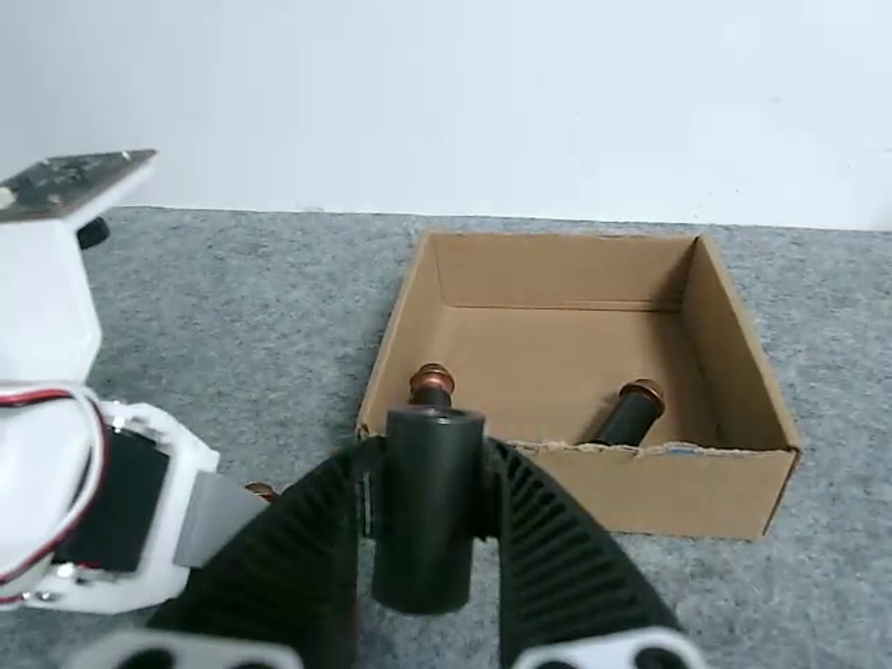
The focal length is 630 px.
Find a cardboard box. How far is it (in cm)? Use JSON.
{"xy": [540, 321], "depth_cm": 36.3}
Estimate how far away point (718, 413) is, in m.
0.29
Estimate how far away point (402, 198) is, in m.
0.48
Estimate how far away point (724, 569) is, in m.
0.23
